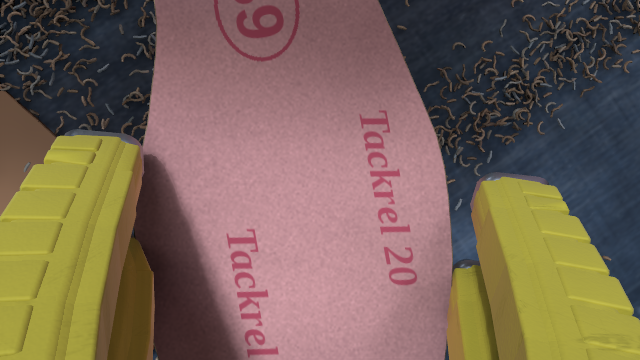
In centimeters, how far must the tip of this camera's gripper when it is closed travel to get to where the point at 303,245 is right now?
0.6

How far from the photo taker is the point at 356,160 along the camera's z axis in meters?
0.151

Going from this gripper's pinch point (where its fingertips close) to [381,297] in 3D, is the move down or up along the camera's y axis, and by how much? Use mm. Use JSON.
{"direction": "down", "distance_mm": 21}

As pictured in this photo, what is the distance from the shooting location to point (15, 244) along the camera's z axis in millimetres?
90

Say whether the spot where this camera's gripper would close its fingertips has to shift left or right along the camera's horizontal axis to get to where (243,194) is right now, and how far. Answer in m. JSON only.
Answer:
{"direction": "left", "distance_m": 0.018}

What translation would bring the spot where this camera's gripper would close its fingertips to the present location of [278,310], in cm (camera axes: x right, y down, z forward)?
(-0.8, 2.4, 0.2)

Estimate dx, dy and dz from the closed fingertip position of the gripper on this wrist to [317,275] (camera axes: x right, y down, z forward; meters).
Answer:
(0.003, 0.014, 0.003)

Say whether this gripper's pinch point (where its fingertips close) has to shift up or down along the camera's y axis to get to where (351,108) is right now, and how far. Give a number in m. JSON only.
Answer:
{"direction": "up", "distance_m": 0.034}

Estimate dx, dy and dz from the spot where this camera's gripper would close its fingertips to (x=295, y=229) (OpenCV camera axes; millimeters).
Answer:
(-3, 1, 3)

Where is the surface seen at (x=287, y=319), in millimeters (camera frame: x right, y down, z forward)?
(-9, 40, 148)

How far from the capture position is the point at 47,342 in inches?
2.89

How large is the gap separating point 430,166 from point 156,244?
0.269 ft

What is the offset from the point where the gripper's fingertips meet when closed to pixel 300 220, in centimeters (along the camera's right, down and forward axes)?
(-0.2, -0.2, 0.4)

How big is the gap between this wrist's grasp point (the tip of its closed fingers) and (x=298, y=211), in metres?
0.006

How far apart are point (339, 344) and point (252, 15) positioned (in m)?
0.098

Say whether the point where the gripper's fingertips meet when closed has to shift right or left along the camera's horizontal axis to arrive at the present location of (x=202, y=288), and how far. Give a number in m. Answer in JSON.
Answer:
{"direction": "left", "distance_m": 0.030}

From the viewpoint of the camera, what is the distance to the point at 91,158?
0.119 m

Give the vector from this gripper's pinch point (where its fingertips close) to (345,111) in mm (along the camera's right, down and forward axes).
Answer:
(11, -33, 5)

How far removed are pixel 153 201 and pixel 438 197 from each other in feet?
0.270

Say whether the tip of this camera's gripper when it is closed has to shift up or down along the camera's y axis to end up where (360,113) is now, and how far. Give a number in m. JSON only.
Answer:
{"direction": "up", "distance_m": 0.033}
